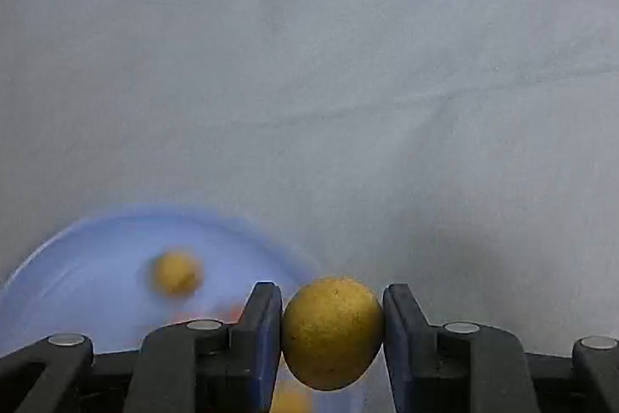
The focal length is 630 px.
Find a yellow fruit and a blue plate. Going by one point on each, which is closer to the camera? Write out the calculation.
Yellow fruit: pixel (333, 345), depth ≈ 13.0 cm
Blue plate: pixel (74, 267), depth ≈ 32.5 cm
Compare the depths: 13.0 < 32.5
Answer: yellow fruit
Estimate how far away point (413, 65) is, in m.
0.460
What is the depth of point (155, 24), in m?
0.451
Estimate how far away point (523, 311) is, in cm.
36.3
